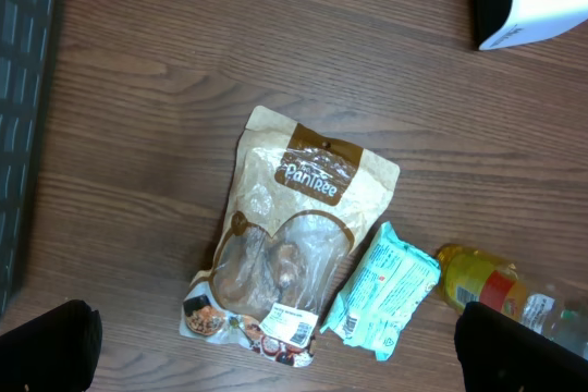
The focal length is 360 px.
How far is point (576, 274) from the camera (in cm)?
38.3
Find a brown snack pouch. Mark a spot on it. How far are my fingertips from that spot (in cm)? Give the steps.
Where the fingertips would meet: pixel (262, 322), depth ≈ 9.5 cm
Brown snack pouch: pixel (314, 184), depth ≈ 33.6 cm
Forward = object depth - fingertip depth = 33.6 - 9.5 = 24.1 cm
Right of the fingertips ≈ 4.7 cm
Down from the fingertips ≈ -4.6 cm
Straight-line distance = √(forward² + right² + down²) = √(24.1² + 4.7² + (-4.6)²) = 25.0 cm
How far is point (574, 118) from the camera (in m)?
0.364
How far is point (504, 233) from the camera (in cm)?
37.2
